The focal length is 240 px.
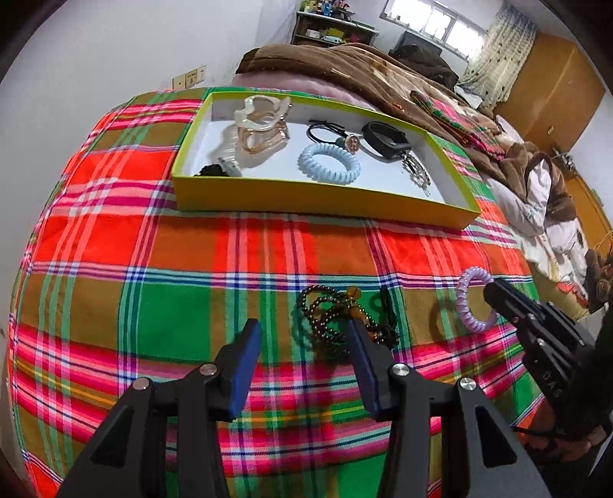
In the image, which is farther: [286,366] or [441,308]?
[441,308]

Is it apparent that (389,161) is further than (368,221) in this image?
Yes

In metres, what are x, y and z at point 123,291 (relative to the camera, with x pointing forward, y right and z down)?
(0.111, -0.108, 0.017)

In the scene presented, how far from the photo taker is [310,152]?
19.8 cm

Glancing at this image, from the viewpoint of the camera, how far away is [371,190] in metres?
0.152

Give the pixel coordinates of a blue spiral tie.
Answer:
[329, 163]

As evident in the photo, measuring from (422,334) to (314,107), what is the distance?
25.2 centimetres

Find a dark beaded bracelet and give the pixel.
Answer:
(326, 313)

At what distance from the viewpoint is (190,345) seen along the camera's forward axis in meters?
0.111

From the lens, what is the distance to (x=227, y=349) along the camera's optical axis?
0.296ft

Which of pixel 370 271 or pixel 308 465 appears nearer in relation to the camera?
pixel 308 465

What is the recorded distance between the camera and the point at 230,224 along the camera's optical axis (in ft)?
0.501

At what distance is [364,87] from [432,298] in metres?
0.450

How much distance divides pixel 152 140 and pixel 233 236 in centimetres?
15.3

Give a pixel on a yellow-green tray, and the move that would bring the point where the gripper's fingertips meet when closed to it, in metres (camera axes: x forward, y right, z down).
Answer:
[326, 199], offset (0.027, 0.016, -0.079)

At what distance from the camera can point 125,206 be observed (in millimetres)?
136

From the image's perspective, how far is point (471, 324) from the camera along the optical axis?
0.134 meters

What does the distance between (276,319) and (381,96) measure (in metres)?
0.583

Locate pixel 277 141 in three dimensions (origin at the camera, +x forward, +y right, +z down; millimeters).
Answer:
(181, -22, -104)

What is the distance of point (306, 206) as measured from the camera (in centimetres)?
16.2
